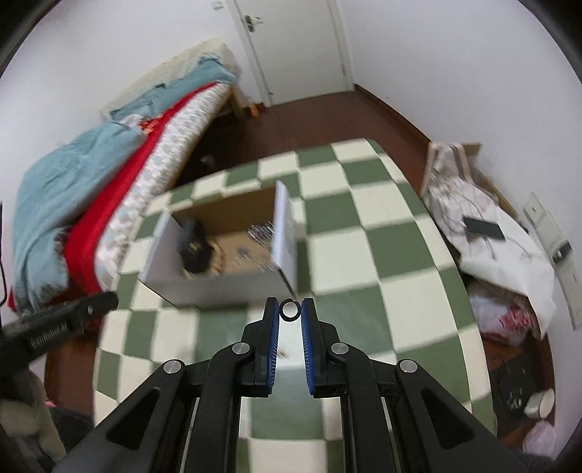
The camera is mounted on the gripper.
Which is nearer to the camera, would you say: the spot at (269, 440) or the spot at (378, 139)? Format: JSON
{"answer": "spot at (269, 440)"}

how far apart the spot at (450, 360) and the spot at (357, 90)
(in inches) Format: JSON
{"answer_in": 94}

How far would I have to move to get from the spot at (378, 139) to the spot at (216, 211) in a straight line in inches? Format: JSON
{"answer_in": 48}

